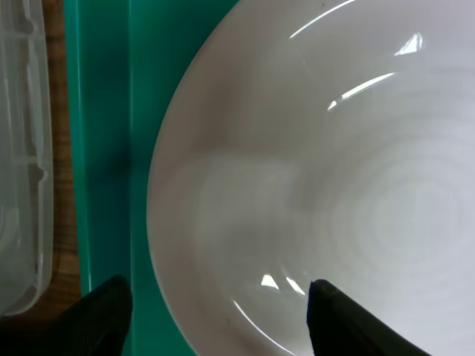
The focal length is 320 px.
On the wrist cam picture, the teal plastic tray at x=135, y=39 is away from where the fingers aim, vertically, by 6.7 cm up.
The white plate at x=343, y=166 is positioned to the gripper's right.
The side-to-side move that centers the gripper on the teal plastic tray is 2.9 cm to the left.
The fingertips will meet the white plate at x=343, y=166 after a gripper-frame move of 4.4 cm to the right, 2.7 cm up and 3.2 cm forward.
